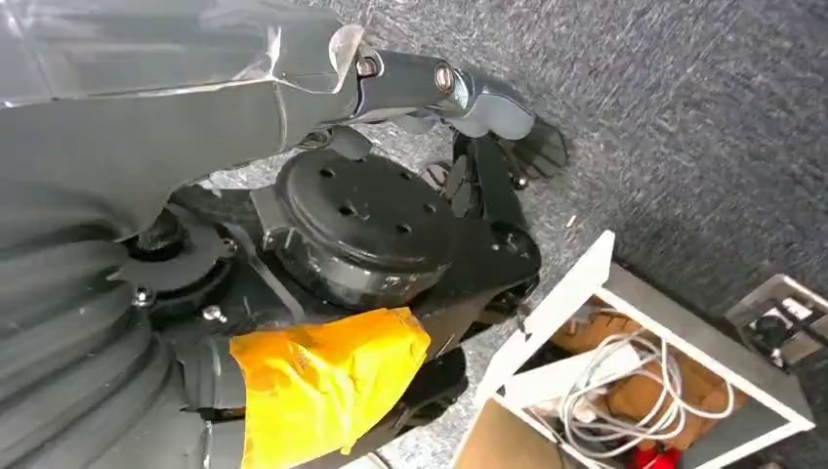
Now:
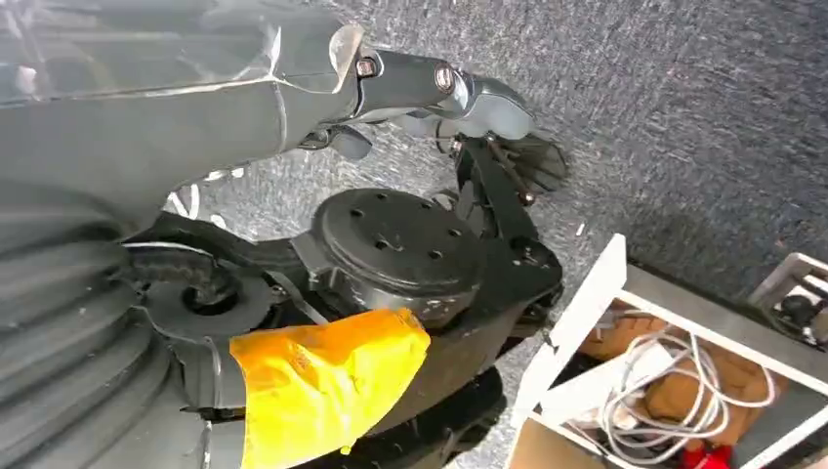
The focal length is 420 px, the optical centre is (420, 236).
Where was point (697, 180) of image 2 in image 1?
[697, 187]
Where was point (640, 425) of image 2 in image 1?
[597, 420]
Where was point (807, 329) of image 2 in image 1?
[776, 351]
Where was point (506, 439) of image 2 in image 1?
[467, 414]
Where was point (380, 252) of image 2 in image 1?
[344, 219]
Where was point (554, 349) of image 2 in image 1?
[526, 336]
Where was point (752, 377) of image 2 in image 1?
[714, 389]
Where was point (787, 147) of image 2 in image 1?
[794, 166]
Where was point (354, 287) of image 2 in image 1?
[311, 252]
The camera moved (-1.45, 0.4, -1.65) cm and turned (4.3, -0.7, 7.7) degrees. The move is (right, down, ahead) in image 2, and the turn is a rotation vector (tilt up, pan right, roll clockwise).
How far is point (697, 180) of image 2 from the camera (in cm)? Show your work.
Same point in image 1: (697, 187)
Lens distortion: small
Without the rotation = (697, 187) rotated by (-4.3, 0.7, -7.7) degrees = (695, 181)
Disparity in x = 695 - 697 = -2 px, too small to triangulate
Depth ≈ 61.6 cm
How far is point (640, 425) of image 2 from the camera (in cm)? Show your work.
Same point in image 1: (597, 420)
Lens distortion: small
Without the rotation = (597, 420) rotated by (-4.3, 0.7, -7.7) degrees = (636, 433)
Disparity in y = 433 - 425 = 8 px, too small to triangulate
Depth ≈ 71.3 cm
